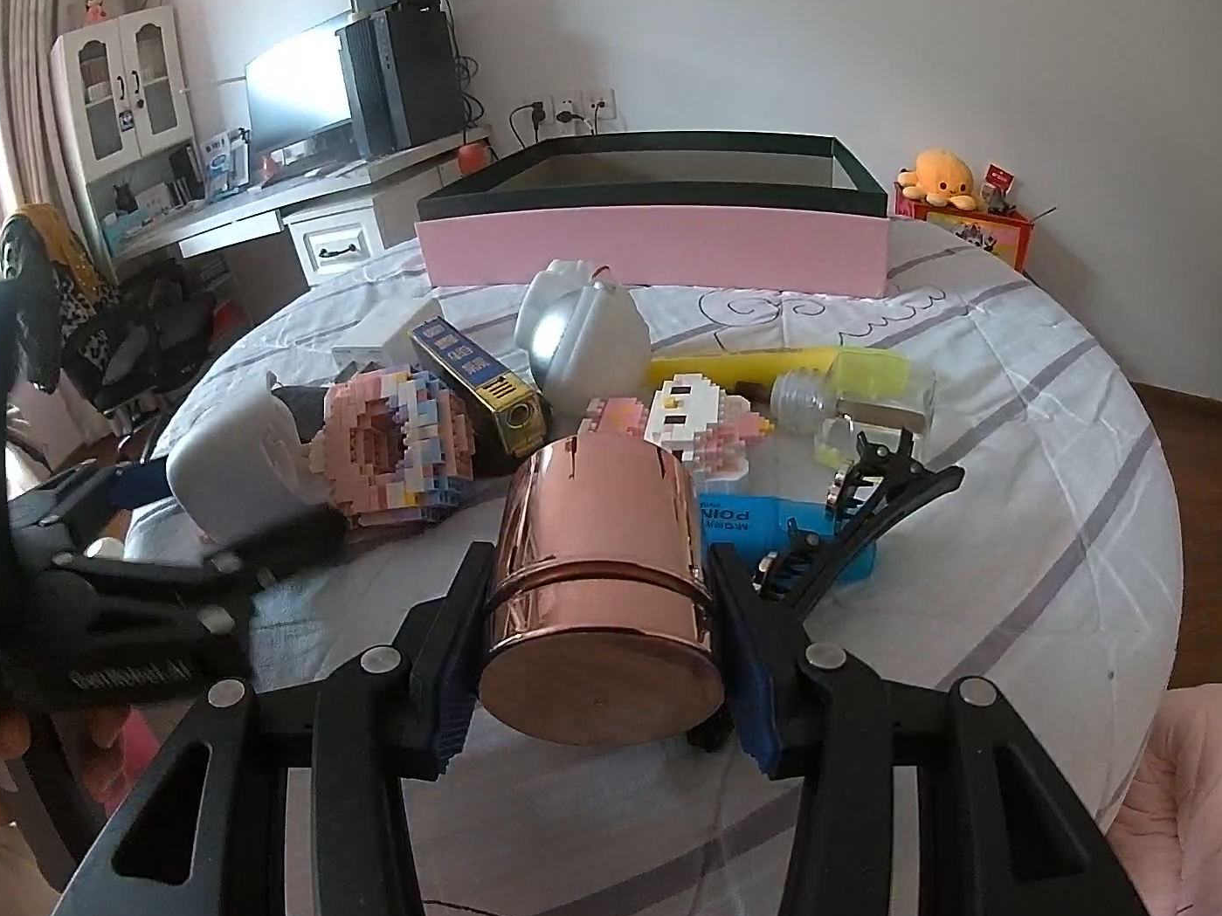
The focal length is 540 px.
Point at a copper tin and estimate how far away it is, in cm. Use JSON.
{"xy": [601, 598], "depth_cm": 8.3}
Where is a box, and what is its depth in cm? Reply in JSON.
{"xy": [1004, 236], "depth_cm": 91.5}
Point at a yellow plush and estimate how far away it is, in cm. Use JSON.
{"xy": [941, 176], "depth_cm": 91.5}
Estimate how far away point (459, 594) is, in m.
0.09
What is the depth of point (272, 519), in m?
0.15
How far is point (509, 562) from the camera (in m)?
0.10
